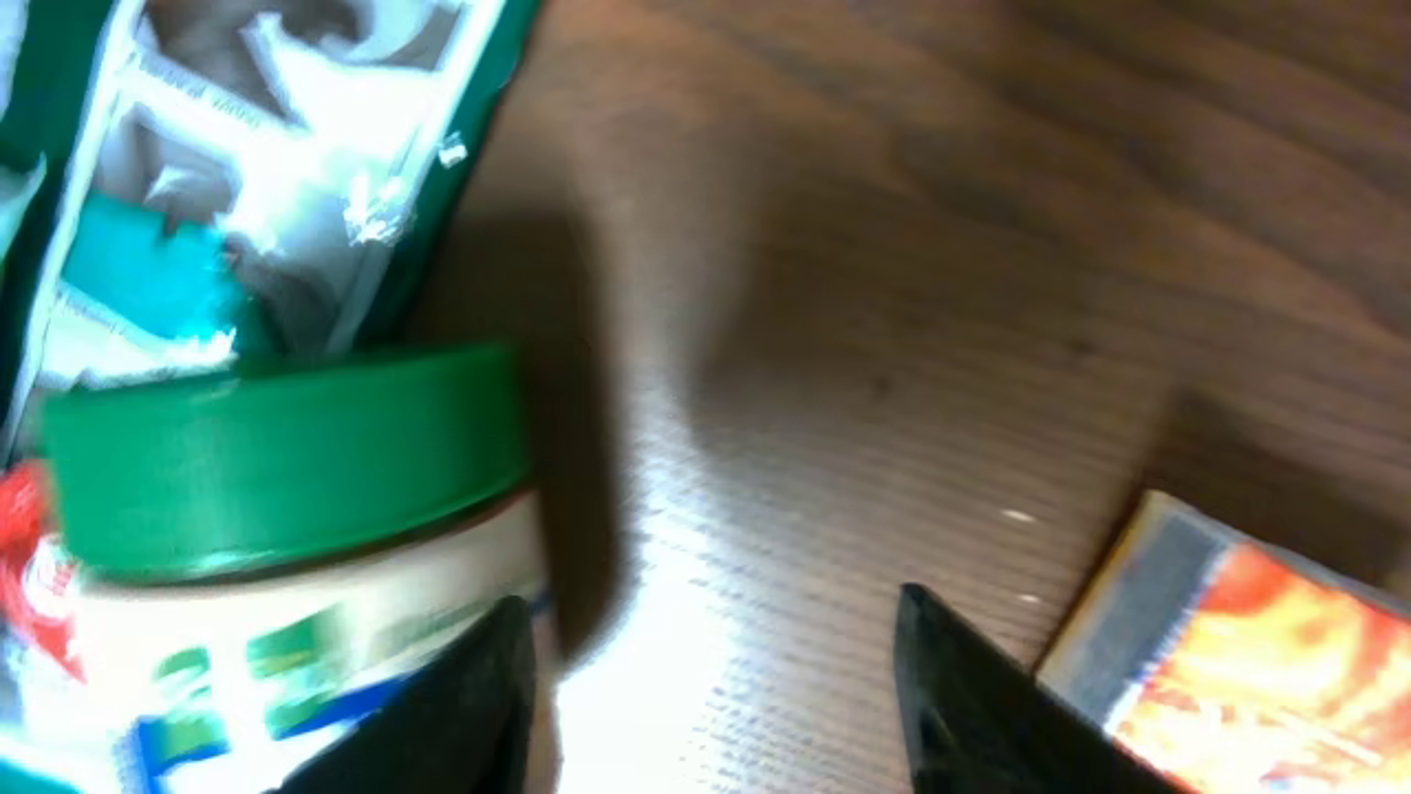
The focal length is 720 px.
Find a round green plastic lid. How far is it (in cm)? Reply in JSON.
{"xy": [243, 473], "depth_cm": 9.9}
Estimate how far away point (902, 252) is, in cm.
13.8
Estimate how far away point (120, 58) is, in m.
0.13
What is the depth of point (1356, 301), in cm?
13.2
